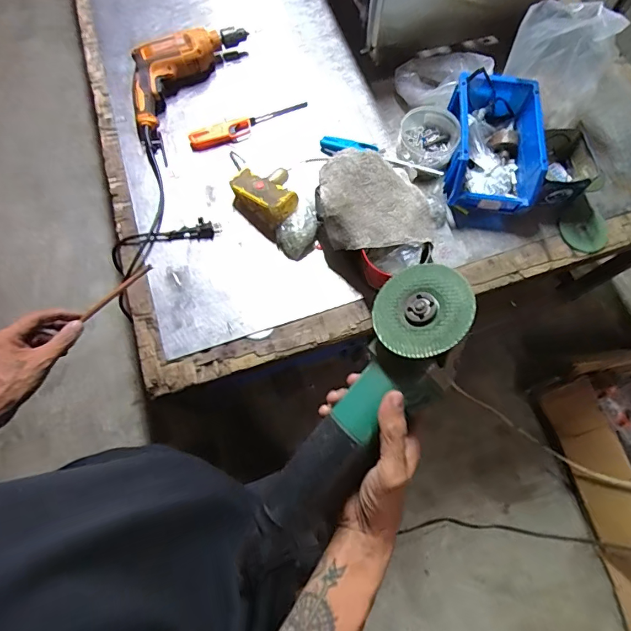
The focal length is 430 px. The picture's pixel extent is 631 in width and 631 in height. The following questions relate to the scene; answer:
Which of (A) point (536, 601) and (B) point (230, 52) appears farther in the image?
(A) point (536, 601)

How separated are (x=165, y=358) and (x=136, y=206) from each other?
299mm

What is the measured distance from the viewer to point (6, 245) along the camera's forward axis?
153.2cm

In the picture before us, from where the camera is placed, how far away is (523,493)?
1335 mm

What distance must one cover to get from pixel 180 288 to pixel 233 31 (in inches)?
22.49

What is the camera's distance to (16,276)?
1.522 metres

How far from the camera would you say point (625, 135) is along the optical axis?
0.841 meters

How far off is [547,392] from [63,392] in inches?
58.36

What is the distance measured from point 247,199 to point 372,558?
59.6cm

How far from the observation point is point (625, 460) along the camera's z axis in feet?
3.761

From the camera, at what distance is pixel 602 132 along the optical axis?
0.841 meters

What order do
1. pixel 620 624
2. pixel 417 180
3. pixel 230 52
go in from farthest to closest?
pixel 620 624 → pixel 230 52 → pixel 417 180

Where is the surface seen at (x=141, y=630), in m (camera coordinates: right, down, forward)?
(-0.109, 0.198, 0.301)

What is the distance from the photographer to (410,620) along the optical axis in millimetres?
1222

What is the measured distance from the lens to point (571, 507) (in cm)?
130.1

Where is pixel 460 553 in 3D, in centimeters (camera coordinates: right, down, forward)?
(42.4, 68.1, 129.5)

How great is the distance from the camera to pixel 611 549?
122.8cm

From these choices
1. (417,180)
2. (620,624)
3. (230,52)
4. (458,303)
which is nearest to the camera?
(458,303)

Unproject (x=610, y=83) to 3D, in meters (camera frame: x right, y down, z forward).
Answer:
(0.654, -0.515, 0.872)

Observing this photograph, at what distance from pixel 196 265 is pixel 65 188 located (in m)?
1.193

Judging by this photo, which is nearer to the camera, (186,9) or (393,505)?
(393,505)

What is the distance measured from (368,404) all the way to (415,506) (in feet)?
3.566

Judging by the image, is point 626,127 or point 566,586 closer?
point 626,127
